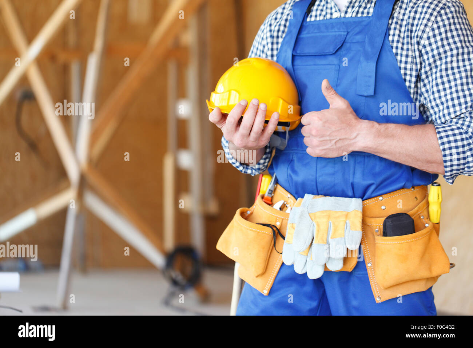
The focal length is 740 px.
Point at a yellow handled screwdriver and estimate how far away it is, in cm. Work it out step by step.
Location: (435, 202)
Endpoints: (434, 222), (435, 182)
Apparent span = √((435 − 434)² + (222 − 182)²) = 40 px
Physical span ≈ 9.6 cm
Depth = focal length × physical span ÷ apparent span = 740 × 9.6 ÷ 40 = 177.6 cm
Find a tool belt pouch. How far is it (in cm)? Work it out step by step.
Location: (410, 254)
Endpoints: (375, 272), (439, 240)
Apparent span = √((439 − 375)² + (272 − 240)²) = 72 px
Physical span ≈ 16.4 cm
Depth = focal length × physical span ÷ apparent span = 740 × 16.4 ÷ 72 = 168.6 cm
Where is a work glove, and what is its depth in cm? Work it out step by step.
Location: (322, 233)
Endpoints: (293, 264), (353, 198)
Apparent span = √((353 − 293)² + (264 − 198)²) = 89 px
Physical span ≈ 20.7 cm
Depth = focal length × physical span ÷ apparent span = 740 × 20.7 ÷ 89 = 172.1 cm
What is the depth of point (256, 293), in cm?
181.9
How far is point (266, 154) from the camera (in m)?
1.91
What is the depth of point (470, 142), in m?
1.61
